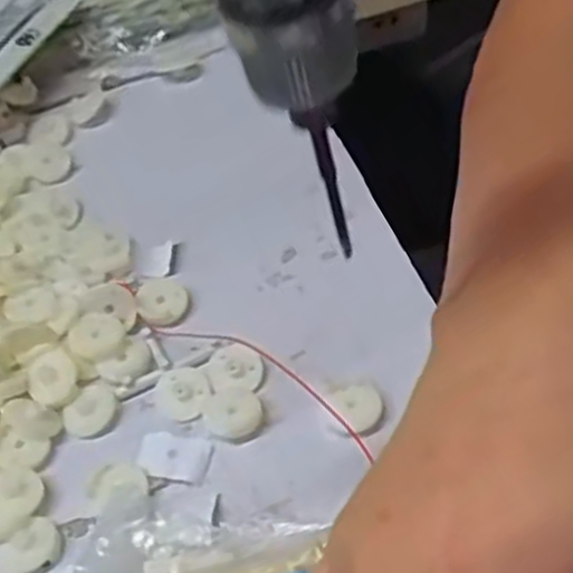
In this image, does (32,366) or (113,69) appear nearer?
(32,366)

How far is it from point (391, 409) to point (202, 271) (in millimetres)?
120

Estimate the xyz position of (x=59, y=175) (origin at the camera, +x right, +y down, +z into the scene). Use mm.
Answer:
(-118, -55, 450)

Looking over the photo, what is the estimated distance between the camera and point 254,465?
1.048ft

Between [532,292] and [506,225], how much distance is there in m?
0.03

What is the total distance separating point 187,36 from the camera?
0.52 meters

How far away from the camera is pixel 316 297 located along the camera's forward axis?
1.231ft

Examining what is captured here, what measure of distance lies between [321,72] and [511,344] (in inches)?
3.02

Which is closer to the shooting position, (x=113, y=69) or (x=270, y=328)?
(x=270, y=328)

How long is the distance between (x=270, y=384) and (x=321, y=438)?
0.03 meters

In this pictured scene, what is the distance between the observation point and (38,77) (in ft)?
1.67

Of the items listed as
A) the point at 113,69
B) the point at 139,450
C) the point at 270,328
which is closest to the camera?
the point at 139,450

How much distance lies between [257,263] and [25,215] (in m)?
0.12

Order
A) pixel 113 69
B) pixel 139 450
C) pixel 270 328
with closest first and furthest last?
pixel 139 450 < pixel 270 328 < pixel 113 69

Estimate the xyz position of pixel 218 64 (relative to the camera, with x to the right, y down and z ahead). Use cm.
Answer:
(-3.9, -12.2, 50.1)

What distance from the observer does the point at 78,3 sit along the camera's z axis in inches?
20.47

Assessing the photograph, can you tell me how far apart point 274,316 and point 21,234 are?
134 millimetres

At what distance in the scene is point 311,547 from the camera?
0.814ft

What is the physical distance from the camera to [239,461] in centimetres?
32.1

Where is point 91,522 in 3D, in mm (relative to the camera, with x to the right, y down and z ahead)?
(-74, 90, 309)

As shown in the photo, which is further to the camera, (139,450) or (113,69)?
(113,69)

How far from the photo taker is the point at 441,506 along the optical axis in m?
0.17

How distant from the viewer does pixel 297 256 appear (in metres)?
0.39
